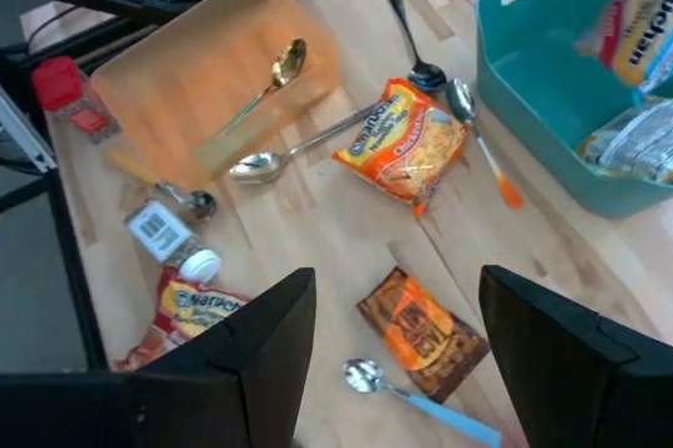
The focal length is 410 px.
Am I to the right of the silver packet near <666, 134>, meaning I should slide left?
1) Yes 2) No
2) No
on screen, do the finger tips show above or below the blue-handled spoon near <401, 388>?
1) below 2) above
2) above
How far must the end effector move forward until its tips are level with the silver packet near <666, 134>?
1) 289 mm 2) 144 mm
1) 289 mm
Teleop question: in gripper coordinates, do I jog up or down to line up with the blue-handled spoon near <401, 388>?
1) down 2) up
1) down
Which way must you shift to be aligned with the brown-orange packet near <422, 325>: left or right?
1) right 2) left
1) right
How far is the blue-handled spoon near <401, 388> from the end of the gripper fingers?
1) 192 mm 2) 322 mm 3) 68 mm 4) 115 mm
2) 322 mm
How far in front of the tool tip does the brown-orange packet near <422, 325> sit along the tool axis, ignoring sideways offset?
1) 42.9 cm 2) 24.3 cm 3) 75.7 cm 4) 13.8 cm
2) 24.3 cm
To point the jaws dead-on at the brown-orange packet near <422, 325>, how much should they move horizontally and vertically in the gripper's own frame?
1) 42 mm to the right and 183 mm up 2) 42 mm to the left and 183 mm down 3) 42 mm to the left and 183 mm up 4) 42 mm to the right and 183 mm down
4) 42 mm to the right and 183 mm down
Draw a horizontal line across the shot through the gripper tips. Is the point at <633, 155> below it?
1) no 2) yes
1) no
